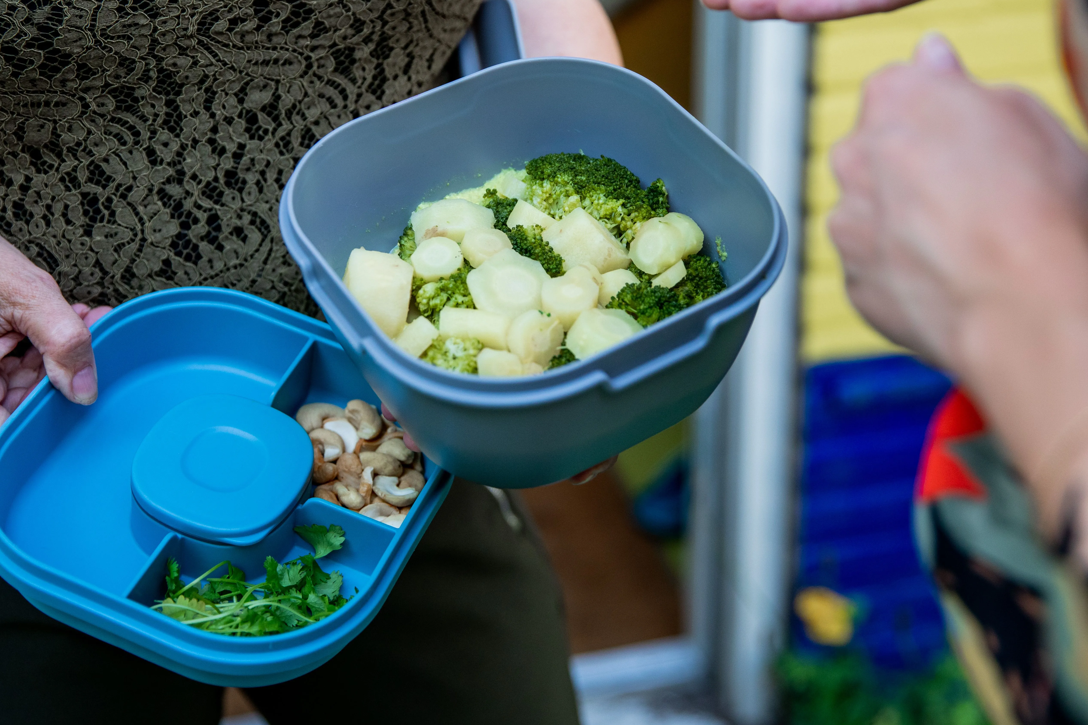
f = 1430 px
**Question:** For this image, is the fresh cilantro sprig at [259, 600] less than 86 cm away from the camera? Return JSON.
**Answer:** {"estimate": true}

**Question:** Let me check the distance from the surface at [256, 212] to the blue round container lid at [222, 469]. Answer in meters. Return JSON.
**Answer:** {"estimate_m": 0.12}

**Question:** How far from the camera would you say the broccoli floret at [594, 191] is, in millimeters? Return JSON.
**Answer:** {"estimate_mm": 615}

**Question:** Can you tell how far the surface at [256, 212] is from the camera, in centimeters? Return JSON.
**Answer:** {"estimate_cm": 63}

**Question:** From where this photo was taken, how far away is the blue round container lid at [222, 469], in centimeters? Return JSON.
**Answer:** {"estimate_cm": 58}

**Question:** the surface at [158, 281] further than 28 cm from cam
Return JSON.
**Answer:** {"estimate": true}

